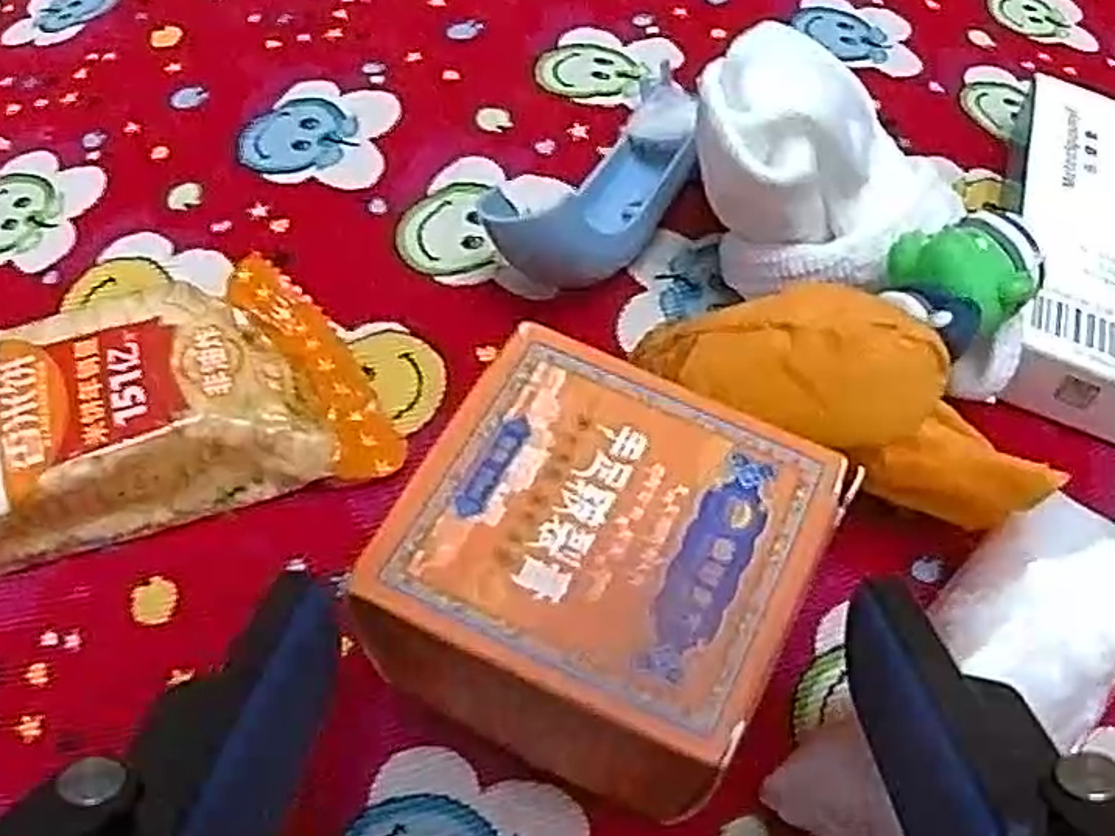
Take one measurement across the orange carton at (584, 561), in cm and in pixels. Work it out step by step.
Physical size ≈ 4.7 cm
Edge pixels: (412, 479), (778, 654)
Size in the image = √((778 − 412)² + (654 − 479)²) = 406 px
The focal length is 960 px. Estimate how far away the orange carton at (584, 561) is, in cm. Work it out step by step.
Depth = focal length × physical size ÷ size in the image = 960 × 4.7 ÷ 406 = 11.1 cm
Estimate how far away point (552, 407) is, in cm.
11.9
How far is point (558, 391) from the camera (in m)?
0.120
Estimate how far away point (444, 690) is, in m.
0.117
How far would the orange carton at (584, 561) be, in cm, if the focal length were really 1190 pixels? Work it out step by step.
Depth = focal length × physical size ÷ size in the image = 1190 × 4.7 ÷ 406 = 13.8 cm
